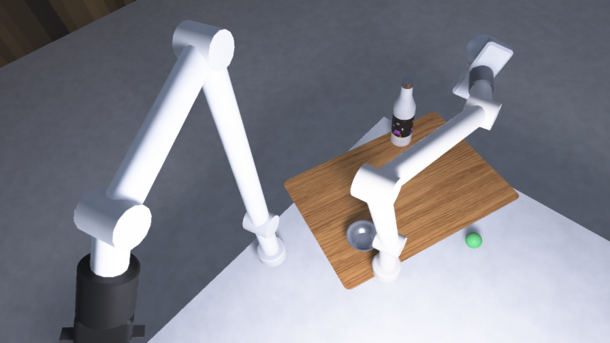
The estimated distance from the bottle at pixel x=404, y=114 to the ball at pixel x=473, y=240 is 37.0 cm.
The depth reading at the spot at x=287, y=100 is 248.5 cm.
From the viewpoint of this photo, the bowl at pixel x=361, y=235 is 109.3 cm away.
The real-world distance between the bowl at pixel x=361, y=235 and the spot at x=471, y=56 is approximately 49.8 cm.
